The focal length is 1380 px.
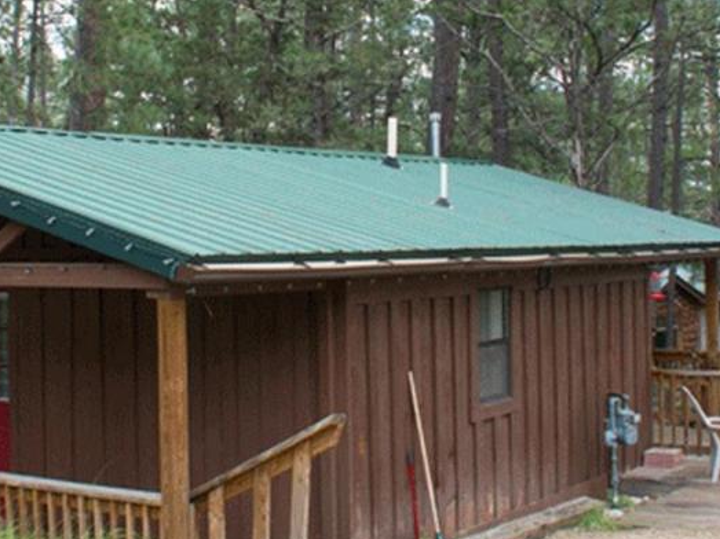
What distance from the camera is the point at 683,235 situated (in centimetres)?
1368

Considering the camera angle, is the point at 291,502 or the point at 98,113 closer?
the point at 291,502

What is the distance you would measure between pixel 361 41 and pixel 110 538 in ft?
54.9

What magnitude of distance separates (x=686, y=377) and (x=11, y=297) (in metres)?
6.57

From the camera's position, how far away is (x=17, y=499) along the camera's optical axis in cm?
808

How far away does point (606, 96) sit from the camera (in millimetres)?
25814

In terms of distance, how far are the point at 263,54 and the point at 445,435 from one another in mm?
15172

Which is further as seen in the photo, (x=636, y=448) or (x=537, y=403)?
(x=636, y=448)

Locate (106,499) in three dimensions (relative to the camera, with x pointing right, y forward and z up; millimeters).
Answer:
(-1366, 7486, -1238)

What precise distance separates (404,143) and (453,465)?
793 inches

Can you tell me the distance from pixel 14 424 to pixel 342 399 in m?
2.77

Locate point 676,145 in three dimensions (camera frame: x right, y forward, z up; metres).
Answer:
(7.20, 31.48, 2.84)

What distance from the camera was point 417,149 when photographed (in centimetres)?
2855

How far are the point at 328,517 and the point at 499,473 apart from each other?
6.73 ft

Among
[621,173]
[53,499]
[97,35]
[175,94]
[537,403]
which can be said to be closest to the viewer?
[53,499]

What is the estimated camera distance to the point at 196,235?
23.9 ft

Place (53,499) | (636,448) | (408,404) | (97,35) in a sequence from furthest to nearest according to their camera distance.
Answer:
(97,35) → (636,448) → (408,404) → (53,499)

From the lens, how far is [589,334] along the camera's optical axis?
11827 millimetres

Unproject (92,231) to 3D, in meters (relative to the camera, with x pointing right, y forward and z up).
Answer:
(-1.37, 7.04, 0.19)

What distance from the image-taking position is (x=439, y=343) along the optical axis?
956 centimetres

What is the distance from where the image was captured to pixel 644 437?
13019mm

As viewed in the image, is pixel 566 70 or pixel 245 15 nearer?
pixel 566 70

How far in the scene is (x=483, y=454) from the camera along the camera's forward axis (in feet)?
32.9
